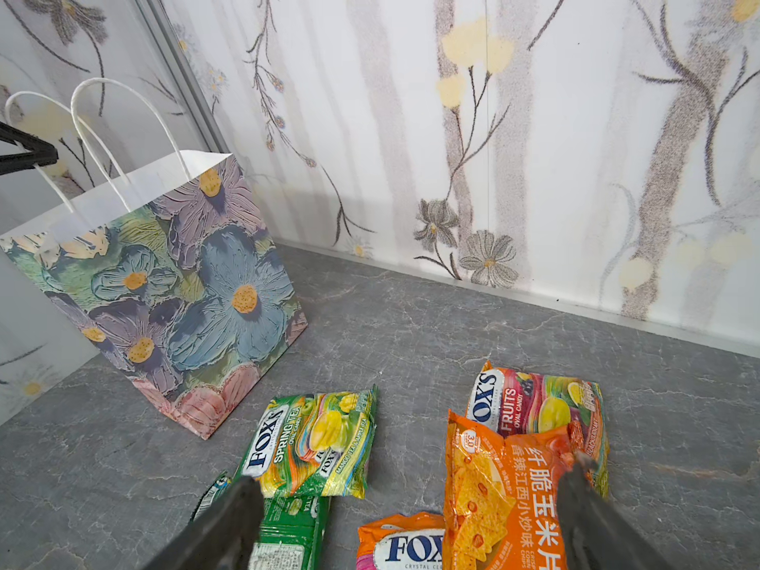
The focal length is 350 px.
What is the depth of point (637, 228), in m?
0.44
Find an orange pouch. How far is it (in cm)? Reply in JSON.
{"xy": [503, 541], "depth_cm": 27.8}
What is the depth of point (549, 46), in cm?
38.2
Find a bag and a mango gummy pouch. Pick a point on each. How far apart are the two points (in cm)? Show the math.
Bag: at (153, 260), depth: about 35.9 cm
Mango gummy pouch: at (314, 434), depth: about 38.7 cm
Gap in the image plane: about 23.9 cm
Depth gap = 38.7 - 35.9 = 2.8 cm
Total distance = sqrt(gap in the image plane^2 + depth gap^2) = sqrt(23.9^2 + 2.8^2) = 24.1 cm
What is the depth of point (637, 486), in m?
0.33
